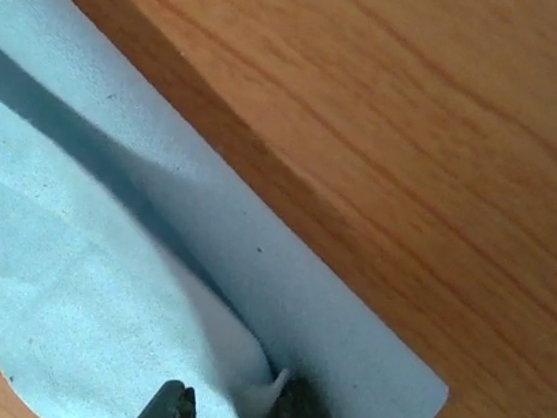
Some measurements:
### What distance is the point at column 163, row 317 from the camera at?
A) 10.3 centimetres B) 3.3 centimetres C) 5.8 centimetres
A) 10.3 centimetres

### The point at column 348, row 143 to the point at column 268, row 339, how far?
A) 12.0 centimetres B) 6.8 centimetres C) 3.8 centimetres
C) 3.8 centimetres

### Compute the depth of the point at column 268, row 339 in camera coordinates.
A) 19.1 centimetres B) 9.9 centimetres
B) 9.9 centimetres

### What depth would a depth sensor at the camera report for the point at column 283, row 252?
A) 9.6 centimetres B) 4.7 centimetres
A) 9.6 centimetres

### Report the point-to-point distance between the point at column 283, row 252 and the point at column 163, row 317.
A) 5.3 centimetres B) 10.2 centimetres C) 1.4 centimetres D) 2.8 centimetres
D) 2.8 centimetres

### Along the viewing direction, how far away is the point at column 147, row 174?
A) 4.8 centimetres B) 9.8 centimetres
B) 9.8 centimetres

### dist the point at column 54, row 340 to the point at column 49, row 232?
2.4 centimetres

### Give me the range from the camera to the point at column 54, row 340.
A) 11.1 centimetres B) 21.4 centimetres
A) 11.1 centimetres

